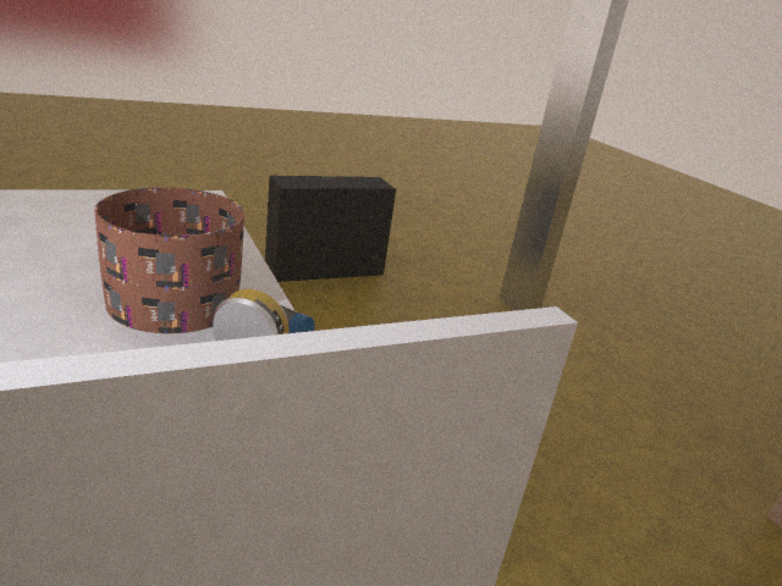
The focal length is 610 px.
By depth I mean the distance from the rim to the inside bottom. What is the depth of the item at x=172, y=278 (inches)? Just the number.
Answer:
4.9
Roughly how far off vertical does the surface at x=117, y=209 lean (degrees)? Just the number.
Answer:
0
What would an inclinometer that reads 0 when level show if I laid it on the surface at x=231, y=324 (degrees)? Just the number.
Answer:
90
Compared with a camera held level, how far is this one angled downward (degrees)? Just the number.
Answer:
26
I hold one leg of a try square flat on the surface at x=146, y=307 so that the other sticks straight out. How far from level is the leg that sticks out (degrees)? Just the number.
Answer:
3
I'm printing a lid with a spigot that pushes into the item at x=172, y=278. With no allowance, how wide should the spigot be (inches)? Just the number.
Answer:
6.7
